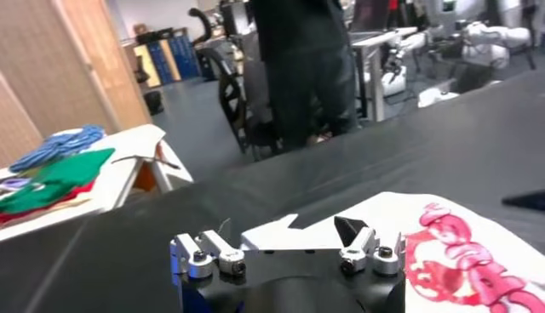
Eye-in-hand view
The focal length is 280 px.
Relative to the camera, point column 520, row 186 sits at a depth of 35.5 centimeters.
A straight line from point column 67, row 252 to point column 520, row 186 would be 68.1 centimeters long.
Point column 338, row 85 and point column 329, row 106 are 9.7 centimeters apart.
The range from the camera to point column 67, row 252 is 46.3 centimeters.
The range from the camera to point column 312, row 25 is 104.5 centimeters.
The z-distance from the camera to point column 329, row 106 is 120.4 centimeters.
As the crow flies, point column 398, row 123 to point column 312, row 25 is 65.1 centimeters.
